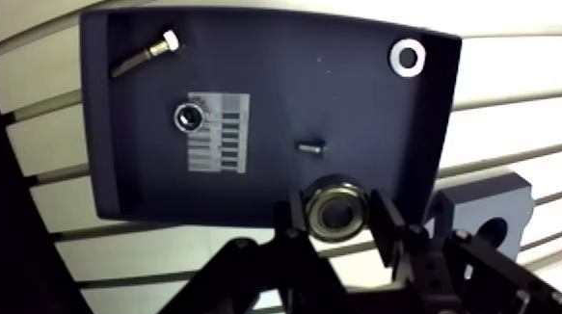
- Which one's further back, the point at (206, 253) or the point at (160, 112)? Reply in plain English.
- Looking at the point at (206, 253) and the point at (160, 112), the one further back is the point at (206, 253).
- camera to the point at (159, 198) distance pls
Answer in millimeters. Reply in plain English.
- The photo places the point at (159, 198) at a depth of 232 millimeters.
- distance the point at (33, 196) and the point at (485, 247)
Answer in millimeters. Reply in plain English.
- A string stretched from the point at (33, 196) to the point at (485, 247) would measure 284 millimeters.
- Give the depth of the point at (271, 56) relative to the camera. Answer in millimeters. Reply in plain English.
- The camera's distance to the point at (271, 56) comes out to 205 millimeters.
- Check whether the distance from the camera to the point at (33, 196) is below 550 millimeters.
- Yep.
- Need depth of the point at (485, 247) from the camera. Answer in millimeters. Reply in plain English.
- The point at (485, 247) lies at roughly 121 millimeters from the camera.
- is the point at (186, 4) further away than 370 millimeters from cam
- Nope.
